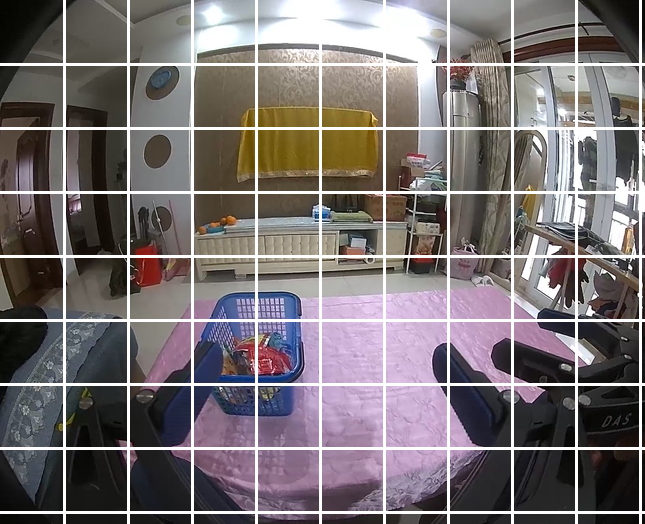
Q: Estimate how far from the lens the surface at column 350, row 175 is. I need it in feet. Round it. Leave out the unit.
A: 6
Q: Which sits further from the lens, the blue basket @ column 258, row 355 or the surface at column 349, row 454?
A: blue basket @ column 258, row 355
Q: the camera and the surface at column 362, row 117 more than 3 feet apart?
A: yes
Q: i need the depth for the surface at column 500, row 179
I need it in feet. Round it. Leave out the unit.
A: 5
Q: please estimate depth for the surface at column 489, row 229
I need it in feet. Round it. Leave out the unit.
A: 6
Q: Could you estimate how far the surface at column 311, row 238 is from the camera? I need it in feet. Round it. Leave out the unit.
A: 6
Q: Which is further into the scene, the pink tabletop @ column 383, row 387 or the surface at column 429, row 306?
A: surface at column 429, row 306
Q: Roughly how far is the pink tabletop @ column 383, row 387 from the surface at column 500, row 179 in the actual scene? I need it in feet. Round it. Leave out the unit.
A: 7
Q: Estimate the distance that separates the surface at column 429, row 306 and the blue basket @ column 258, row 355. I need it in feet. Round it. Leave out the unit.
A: 2
